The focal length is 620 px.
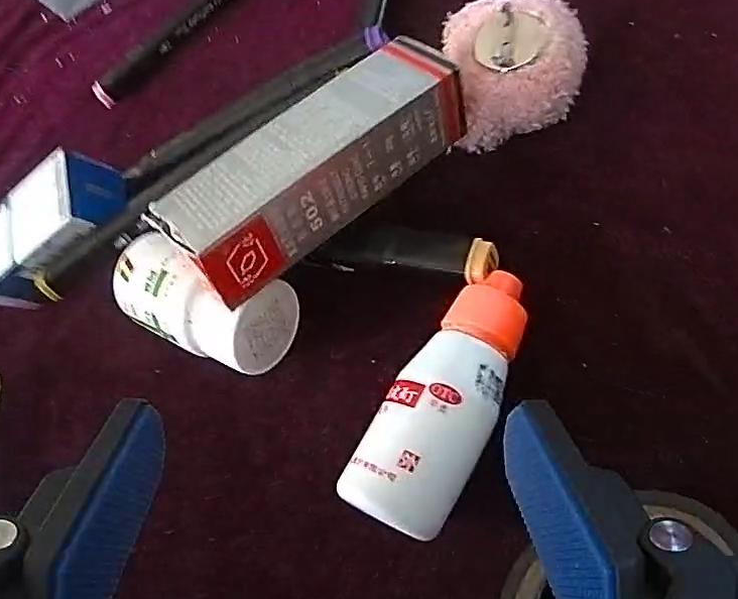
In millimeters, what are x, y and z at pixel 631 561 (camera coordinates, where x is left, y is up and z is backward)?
(-34, -34, -71)

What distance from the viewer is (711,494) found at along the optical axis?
12.7cm

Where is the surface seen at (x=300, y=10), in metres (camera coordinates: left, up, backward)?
(0.031, 0.137, -0.273)

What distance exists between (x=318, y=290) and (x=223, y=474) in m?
0.065

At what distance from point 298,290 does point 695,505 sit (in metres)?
0.135

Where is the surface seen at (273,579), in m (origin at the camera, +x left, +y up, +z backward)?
(0.026, -0.079, -0.162)

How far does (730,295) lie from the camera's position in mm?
144

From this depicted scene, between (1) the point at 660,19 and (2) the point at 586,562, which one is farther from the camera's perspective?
(1) the point at 660,19

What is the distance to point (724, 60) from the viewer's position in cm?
17.1

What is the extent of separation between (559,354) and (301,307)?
83 millimetres

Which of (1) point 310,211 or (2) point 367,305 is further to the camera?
(2) point 367,305

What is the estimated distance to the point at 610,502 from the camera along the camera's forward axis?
0.082 m

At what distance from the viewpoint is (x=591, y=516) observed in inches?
3.12

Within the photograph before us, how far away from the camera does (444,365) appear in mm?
147

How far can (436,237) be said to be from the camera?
176 millimetres

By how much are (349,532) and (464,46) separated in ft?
0.494

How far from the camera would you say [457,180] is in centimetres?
19.6

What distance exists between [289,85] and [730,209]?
152 millimetres

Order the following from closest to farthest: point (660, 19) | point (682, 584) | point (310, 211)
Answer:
point (682, 584) → point (310, 211) → point (660, 19)

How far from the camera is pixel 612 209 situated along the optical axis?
0.555 ft

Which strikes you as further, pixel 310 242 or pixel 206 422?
pixel 206 422

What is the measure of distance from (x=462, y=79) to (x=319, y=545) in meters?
0.143

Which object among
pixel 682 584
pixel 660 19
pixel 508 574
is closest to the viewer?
pixel 682 584
